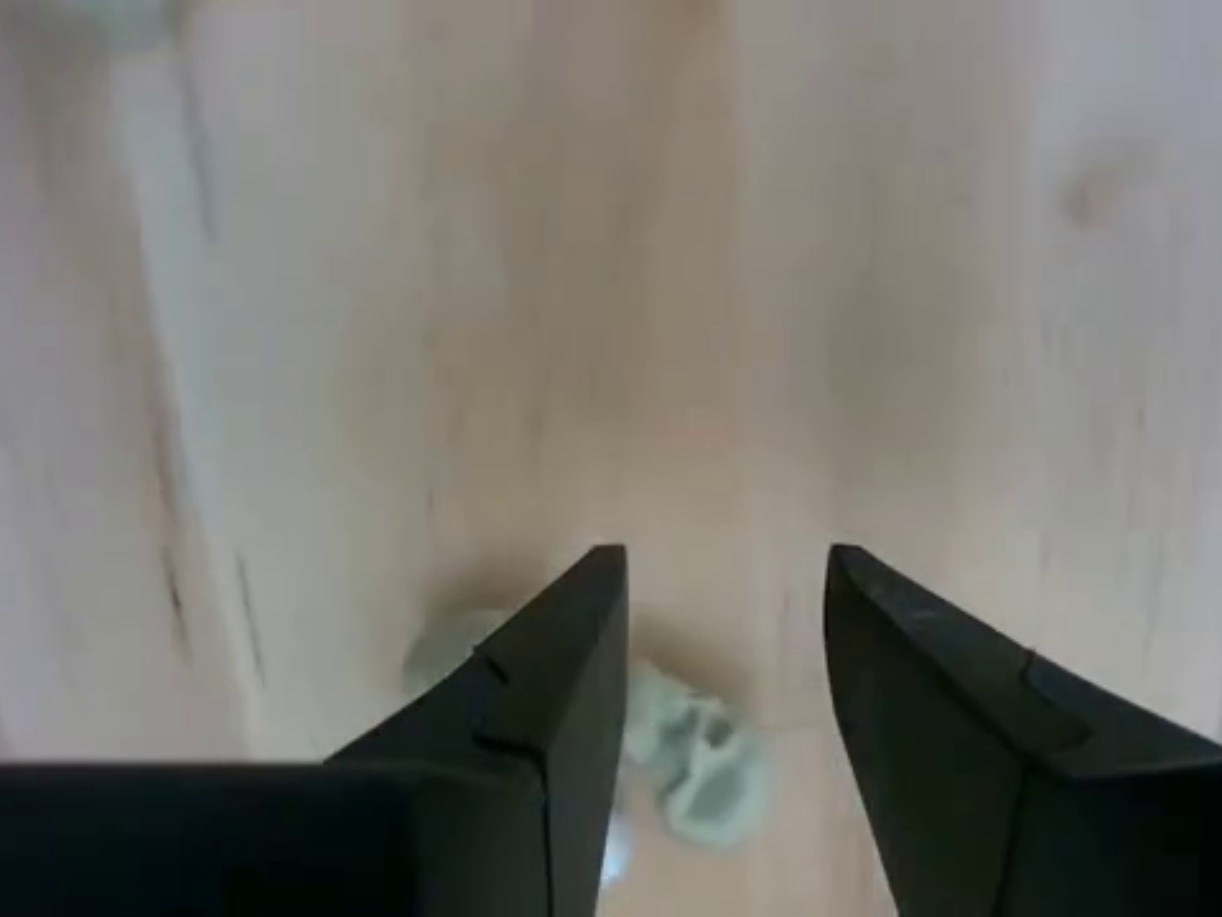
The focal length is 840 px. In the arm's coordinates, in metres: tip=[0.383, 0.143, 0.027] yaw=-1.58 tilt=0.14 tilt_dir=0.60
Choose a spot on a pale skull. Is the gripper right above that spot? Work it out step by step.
Pale skull: at (696, 752)
Going straight down, the gripper lands at: (741, 520)
Error right in the image: about -0.007 m
Error up in the image: about -0.045 m
Image right, in the arm's axes = (cos(yaw), sin(yaw)) = (cos(-1.58), sin(-1.58)) = (-0.009, -1.000)
Image up, in the arm's axes = (-sin(yaw), cos(yaw)) = (1.000, -0.009)
Move = error right * image right + error up * image up = -0.007 * (-0.009, -1.000) + (-0.045) * (1.000, -0.009) = (-0.045, 0.007) m
Target = tip + move = (0.383, 0.143) + (-0.045, 0.007) = (0.338, 0.150) m
Distance to move = sqrt((-0.045)^2 + 0.007^2) = 0.046 m
Lined up (within 0.02 m)? 0.046 >= 0.02, so no
